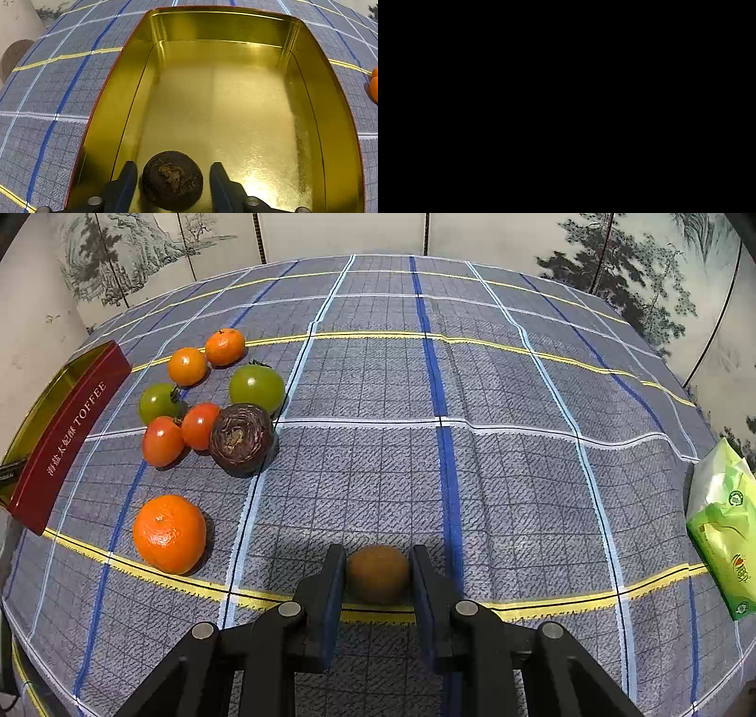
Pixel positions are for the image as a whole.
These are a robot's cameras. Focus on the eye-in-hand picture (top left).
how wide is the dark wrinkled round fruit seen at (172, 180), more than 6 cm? No
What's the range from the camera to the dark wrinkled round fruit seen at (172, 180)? 102 mm
